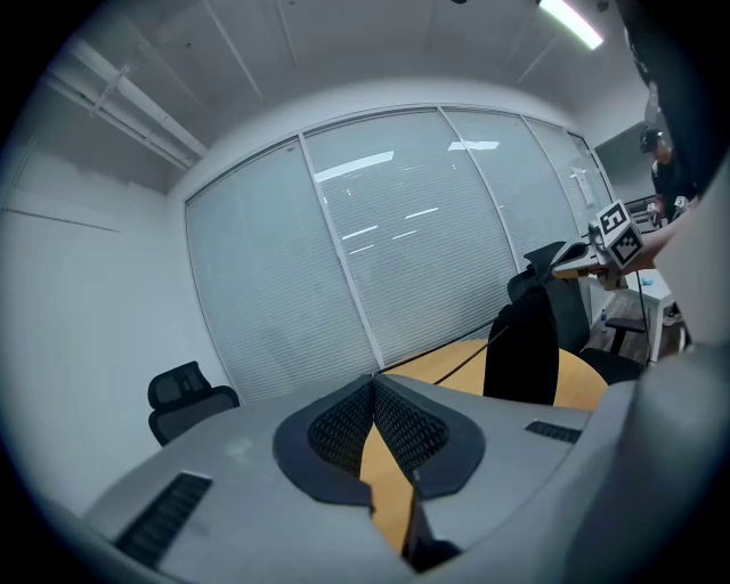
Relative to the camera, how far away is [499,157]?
0.915 metres

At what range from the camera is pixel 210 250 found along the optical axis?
36.45 inches

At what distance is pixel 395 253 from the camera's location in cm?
94.8

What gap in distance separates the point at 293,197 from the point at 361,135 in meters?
0.629

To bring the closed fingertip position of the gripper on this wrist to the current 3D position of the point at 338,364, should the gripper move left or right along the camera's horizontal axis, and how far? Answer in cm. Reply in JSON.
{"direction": "left", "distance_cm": 17.3}

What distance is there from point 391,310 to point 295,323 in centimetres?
55.8

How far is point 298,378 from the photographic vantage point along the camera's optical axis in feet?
3.159

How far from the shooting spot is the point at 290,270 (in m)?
0.944

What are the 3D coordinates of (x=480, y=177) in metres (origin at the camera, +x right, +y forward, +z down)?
(0.789, 0.930, -0.789)

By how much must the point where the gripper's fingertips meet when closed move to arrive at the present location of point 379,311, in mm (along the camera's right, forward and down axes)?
(65, 847, 62)

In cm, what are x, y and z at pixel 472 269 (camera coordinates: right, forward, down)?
(65.1, 95.1, -13.3)

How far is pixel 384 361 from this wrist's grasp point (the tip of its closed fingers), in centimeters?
93.1

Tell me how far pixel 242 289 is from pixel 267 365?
508 mm

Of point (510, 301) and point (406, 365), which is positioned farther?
point (510, 301)

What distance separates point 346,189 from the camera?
934mm

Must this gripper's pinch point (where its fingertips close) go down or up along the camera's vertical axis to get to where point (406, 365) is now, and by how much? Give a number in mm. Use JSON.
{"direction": "down", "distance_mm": 336}

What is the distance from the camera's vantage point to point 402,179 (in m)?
0.932

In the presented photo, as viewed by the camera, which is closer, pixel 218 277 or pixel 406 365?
pixel 406 365

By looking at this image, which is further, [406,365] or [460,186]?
[460,186]

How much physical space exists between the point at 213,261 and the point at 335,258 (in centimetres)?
85.6

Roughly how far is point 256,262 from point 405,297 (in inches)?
36.05

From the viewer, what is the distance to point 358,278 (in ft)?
3.117

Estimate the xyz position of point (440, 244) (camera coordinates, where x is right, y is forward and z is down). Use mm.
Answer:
(438, 946, -276)

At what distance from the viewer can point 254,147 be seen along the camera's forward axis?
2.950 feet

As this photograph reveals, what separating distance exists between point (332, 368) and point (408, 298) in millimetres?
612
